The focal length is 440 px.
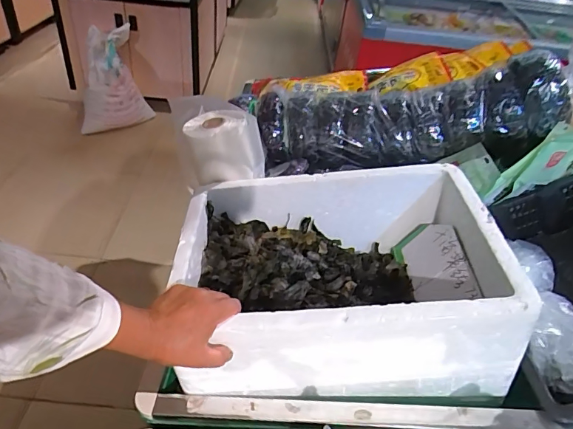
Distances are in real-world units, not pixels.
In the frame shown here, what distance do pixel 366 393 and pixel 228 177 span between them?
412 mm

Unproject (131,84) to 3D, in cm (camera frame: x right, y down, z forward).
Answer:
(-82.8, -69.3, 232.3)

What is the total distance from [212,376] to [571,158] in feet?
2.466

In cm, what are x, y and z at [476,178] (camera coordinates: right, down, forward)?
(36.5, -7.0, 86.4)

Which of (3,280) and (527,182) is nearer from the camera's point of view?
(3,280)

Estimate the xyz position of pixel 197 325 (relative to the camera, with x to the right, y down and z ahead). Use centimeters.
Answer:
(-10.1, 12.7, 49.4)

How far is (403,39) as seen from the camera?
2610 mm

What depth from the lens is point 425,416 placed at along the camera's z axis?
0.565 m

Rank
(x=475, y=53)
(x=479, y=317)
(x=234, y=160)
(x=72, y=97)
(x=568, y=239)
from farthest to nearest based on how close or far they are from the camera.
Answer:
(x=72, y=97), (x=475, y=53), (x=568, y=239), (x=234, y=160), (x=479, y=317)

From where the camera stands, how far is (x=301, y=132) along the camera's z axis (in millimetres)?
1067

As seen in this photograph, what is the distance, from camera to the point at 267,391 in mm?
593

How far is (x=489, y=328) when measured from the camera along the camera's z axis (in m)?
0.525

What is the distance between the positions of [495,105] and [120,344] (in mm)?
907

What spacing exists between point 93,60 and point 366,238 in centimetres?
213.2

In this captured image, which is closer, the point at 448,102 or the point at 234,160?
the point at 234,160

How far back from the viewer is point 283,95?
42.60 inches

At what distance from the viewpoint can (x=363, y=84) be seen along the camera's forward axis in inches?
55.96

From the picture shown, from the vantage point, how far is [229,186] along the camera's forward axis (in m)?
0.760

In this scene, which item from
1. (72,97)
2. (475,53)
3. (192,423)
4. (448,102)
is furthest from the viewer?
(72,97)

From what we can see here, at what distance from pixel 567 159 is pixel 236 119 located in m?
0.619

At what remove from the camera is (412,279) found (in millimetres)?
754

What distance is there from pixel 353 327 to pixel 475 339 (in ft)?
0.498

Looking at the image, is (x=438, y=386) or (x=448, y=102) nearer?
(x=438, y=386)
